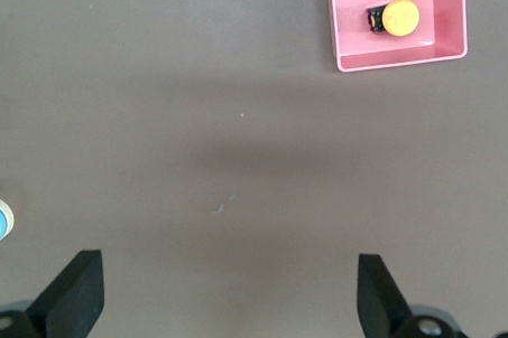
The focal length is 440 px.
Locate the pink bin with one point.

(395, 60)

